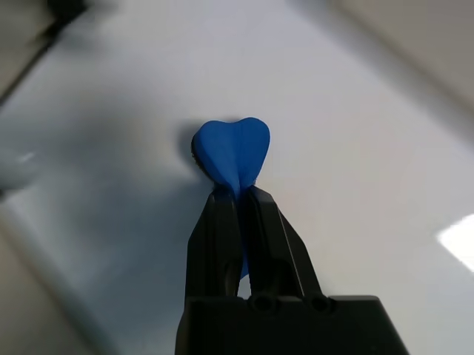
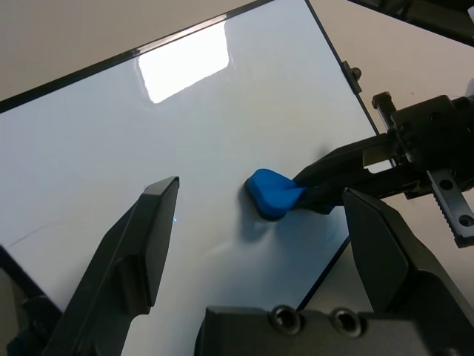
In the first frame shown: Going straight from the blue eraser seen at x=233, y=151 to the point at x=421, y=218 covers 11 cm.
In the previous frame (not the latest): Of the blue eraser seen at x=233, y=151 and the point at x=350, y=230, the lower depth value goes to the blue eraser seen at x=233, y=151.
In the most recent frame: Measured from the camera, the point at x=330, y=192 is 21 cm away.
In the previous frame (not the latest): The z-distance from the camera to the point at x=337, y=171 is 17 cm.
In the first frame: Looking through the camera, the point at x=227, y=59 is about 17 cm away.
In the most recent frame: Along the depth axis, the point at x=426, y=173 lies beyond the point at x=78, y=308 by 11 cm.
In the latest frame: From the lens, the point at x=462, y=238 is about 15 cm away.
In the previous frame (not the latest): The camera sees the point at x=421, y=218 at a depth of 16 cm.
